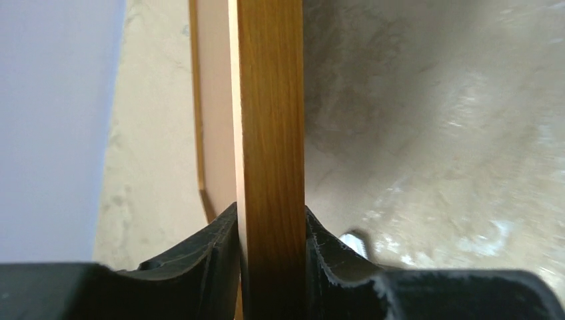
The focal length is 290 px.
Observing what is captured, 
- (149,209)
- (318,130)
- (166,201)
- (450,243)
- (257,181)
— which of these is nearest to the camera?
(257,181)

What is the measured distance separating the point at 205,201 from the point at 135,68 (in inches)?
11.03

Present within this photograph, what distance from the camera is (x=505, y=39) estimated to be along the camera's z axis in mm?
210

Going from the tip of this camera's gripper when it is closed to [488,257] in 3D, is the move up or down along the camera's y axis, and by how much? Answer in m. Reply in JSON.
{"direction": "down", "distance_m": 0.053}

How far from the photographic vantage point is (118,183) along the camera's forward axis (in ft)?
1.889

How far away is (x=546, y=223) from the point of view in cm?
20.9

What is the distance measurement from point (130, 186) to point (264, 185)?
1.790ft

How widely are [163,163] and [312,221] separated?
0.423 metres

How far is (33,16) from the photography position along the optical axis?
428 mm

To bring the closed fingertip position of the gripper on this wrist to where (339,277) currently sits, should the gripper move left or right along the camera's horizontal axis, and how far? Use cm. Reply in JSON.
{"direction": "right", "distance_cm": 1.9}

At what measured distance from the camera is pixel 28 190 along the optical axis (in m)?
0.537

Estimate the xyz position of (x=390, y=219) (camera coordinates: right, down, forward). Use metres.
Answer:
(0.099, 0.054, 0.273)

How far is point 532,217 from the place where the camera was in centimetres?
21.2

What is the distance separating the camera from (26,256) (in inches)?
23.42

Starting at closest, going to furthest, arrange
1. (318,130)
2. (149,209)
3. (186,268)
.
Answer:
1. (186,268)
2. (318,130)
3. (149,209)

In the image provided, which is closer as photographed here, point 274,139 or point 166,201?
point 274,139

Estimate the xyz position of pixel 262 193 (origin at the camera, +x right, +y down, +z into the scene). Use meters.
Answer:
(-0.008, 0.010, 0.095)

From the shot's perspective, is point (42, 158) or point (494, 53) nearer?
point (494, 53)

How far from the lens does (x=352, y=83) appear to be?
279 millimetres

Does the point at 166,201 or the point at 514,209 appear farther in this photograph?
the point at 166,201

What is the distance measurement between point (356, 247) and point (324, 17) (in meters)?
0.232

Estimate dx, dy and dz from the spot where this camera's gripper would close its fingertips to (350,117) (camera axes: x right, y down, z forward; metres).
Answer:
(0.071, -0.069, 0.136)

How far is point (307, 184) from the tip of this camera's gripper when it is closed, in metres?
0.176

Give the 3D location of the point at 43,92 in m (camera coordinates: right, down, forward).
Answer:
(-0.414, -0.119, 0.481)

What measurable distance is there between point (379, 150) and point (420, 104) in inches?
2.12

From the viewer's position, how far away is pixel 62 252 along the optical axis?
65.2 centimetres

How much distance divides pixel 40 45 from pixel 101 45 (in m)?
0.087
